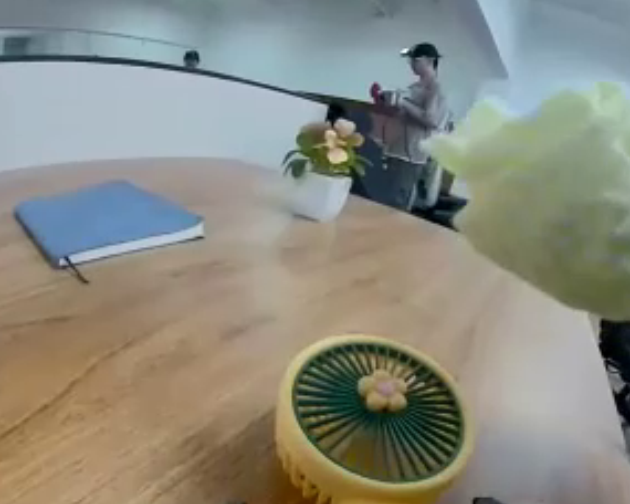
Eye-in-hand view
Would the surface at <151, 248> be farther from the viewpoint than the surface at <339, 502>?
Yes.
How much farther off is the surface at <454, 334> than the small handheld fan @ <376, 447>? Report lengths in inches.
7.2 inches.
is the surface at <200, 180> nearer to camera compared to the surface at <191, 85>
Yes.
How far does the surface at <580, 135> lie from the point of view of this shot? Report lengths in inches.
2.8 inches.
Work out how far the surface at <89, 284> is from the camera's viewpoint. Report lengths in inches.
9.4 inches.
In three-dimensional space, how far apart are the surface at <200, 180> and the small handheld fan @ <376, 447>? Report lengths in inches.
26.1 inches.
